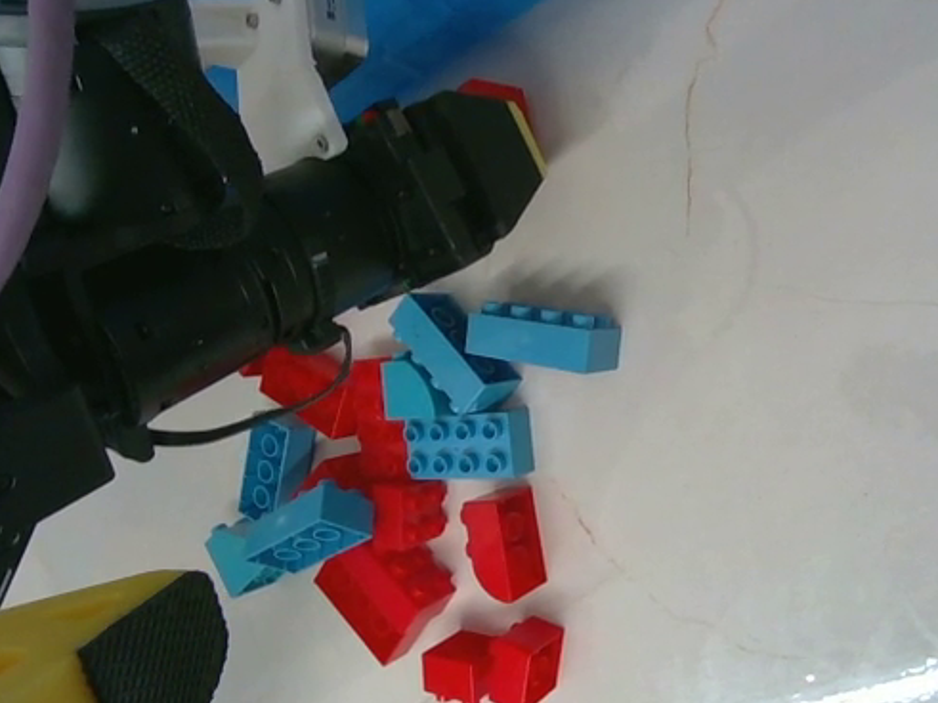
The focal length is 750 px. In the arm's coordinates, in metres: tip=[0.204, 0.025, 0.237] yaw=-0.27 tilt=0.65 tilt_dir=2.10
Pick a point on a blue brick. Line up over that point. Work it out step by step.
Blue brick: pixel (474, 446)
Spot straight below the gripper: (860, 410)
Gap right in the image ~ -0.172 m
Gap up in the image ~ -0.027 m
Image right, in the arm's axes = (cos(yaw), sin(yaw)) = (cos(-0.27), sin(-0.27)) = (0.964, -0.267)
Image up, in the arm's axes = (-sin(yaw), cos(yaw)) = (0.267, 0.964)
Move = gap right * image right + gap up * image up = -0.172 * (0.964, -0.267) + (-0.027) * (0.267, 0.964) = (-0.173, 0.020) m
Goal = tip + move = (0.204, 0.025) + (-0.173, 0.020) = (0.031, 0.045) m
Length of the move = sqrt((-0.173)**2 + 0.020**2) = 0.174 m
Lined up to begin with (within 0.02 m)? 0.174 >= 0.02, so no
